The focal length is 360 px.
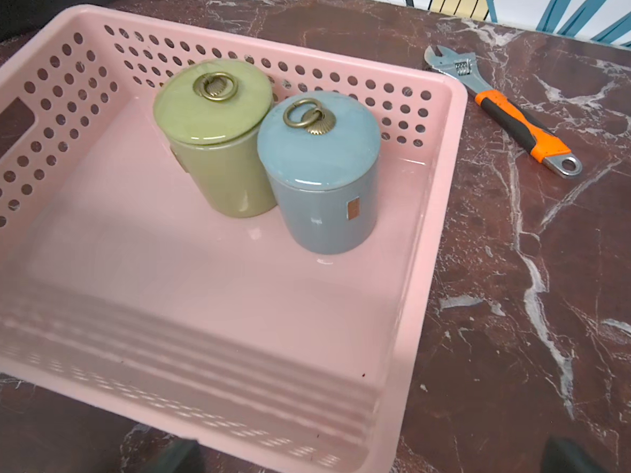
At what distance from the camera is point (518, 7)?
0.425 m

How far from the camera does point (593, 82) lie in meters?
0.354

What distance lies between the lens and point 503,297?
25.8cm

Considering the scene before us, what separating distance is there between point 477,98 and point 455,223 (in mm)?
140

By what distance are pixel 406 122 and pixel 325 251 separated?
122 mm

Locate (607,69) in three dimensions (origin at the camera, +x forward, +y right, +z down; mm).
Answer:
(361, 324, -173)

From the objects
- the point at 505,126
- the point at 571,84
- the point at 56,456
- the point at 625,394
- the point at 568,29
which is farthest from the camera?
the point at 568,29

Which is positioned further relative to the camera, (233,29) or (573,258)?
(233,29)

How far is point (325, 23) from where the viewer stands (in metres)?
0.446

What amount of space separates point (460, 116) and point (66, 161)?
0.338 metres

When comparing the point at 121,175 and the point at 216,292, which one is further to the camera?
the point at 121,175

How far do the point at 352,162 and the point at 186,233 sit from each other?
166 mm

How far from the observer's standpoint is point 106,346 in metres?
0.283

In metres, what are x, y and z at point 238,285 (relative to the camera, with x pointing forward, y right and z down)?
(0.292, -0.057, 0.036)

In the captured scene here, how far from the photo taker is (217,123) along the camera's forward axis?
0.248 meters

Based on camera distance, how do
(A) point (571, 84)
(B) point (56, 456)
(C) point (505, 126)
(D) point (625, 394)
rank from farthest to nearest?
(A) point (571, 84)
(C) point (505, 126)
(B) point (56, 456)
(D) point (625, 394)

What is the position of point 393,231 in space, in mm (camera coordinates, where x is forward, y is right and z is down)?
(295, 66, -4)

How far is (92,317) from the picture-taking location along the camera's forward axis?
0.969 ft

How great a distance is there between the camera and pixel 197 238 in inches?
12.49

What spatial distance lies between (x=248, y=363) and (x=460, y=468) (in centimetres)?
15.5

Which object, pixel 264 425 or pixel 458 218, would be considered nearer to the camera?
pixel 264 425

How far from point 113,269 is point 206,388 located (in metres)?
0.124

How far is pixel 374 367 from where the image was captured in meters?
0.246
